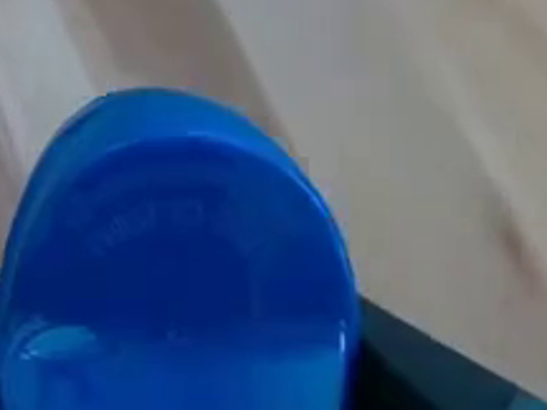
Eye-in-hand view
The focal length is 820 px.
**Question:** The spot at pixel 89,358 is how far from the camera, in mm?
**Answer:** About 83 mm.

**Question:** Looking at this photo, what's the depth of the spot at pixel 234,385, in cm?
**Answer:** About 9 cm.

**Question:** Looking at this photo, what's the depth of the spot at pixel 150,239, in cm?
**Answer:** About 8 cm.

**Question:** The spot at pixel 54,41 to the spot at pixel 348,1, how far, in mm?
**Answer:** About 87 mm.

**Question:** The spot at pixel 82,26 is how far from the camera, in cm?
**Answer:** About 24 cm.

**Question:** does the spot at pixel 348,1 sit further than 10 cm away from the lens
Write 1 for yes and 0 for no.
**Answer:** 1

